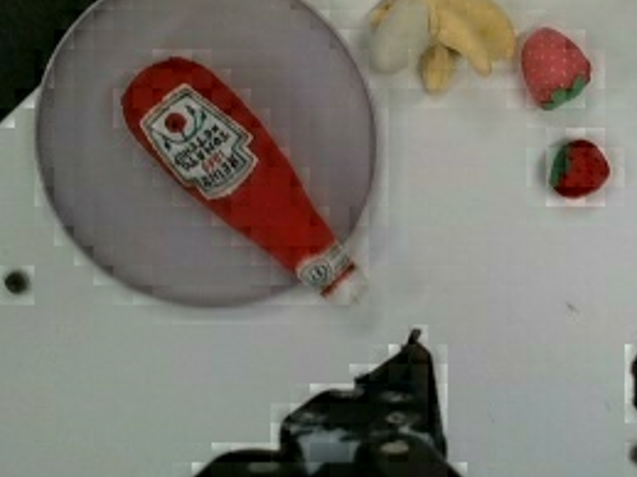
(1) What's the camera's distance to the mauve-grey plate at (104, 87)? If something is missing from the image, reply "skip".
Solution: 0.521 m
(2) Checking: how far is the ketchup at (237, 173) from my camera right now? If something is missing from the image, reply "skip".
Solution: 0.503 m
